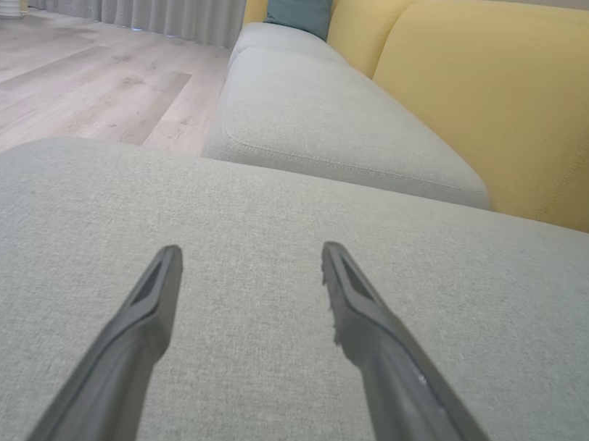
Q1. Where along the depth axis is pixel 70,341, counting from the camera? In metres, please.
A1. 0.189

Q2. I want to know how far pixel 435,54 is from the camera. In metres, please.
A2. 1.131

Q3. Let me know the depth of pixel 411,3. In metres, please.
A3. 1.496

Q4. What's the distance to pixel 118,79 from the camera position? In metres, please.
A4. 1.818

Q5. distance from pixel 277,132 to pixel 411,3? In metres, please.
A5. 1.223

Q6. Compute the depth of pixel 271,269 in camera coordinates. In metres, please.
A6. 0.281

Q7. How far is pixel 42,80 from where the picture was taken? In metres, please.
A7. 1.542

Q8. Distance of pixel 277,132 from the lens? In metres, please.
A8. 0.651

